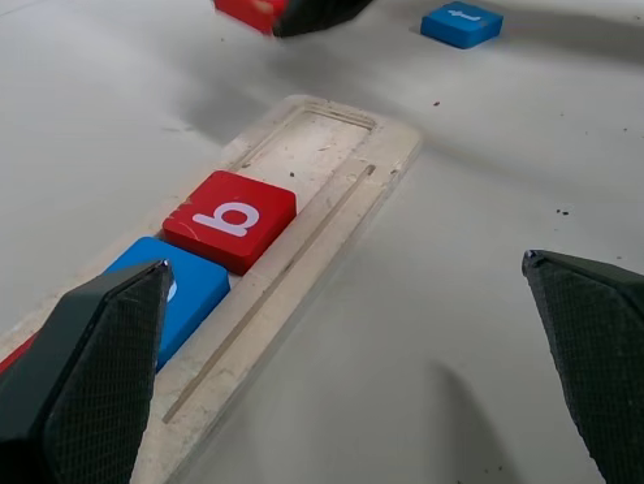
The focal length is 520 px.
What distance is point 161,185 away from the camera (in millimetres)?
184

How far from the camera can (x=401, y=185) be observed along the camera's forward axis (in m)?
0.181

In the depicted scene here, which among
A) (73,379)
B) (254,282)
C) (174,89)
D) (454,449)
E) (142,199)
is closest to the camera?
(73,379)

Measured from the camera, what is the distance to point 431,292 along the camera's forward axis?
14.7 cm

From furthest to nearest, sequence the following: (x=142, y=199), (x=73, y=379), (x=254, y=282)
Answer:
(x=142, y=199)
(x=254, y=282)
(x=73, y=379)

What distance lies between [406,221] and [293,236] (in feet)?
0.123

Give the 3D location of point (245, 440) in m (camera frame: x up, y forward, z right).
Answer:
(-0.045, 0.116, -0.017)

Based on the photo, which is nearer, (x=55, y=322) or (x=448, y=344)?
(x=55, y=322)

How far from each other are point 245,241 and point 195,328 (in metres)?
0.030

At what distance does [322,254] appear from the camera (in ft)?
0.514

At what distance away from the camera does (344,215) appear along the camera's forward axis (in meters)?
0.170

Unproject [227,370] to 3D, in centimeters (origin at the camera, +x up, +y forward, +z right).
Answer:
(-3.2, 12.5, -2.3)

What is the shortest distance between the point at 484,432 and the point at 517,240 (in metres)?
0.066

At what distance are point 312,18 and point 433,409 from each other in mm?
127

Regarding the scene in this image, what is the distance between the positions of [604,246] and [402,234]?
0.062m

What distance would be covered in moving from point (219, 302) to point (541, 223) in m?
0.105

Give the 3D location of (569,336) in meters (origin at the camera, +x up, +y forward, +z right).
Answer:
(-0.016, 0.089, 0.043)

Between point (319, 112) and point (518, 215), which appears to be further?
point (319, 112)

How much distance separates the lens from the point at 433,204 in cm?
17.4

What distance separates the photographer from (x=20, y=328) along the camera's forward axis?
13.4cm

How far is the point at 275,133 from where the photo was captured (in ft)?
0.671

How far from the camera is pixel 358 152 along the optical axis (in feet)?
0.639

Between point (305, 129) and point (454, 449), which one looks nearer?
point (454, 449)
